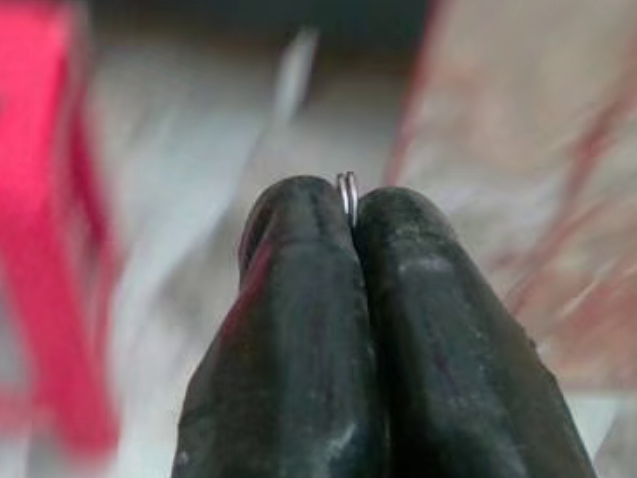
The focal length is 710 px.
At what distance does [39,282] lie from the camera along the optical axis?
632mm

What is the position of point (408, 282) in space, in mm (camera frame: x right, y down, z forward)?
(9, 4, 68)

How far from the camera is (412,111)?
1.625 ft

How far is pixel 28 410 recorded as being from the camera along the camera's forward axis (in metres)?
0.773

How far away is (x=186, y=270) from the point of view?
1.086m

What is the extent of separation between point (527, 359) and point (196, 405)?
3.0 centimetres

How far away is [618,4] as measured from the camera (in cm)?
44.2

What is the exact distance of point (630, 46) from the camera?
464 millimetres

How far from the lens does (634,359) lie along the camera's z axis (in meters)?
0.720

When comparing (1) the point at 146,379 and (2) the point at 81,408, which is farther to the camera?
(1) the point at 146,379

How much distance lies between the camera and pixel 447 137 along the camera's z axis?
0.512m

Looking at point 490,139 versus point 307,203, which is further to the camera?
point 490,139

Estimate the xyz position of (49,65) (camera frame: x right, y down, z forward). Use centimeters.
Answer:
(-25.1, -16.1, 65.2)

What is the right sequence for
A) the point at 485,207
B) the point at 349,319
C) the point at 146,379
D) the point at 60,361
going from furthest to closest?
1. the point at 146,379
2. the point at 60,361
3. the point at 485,207
4. the point at 349,319

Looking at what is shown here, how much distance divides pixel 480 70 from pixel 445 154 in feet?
0.238

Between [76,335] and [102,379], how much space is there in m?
0.101

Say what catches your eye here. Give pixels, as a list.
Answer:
- thin metal key ring (350, 189)

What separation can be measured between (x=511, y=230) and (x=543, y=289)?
88 mm
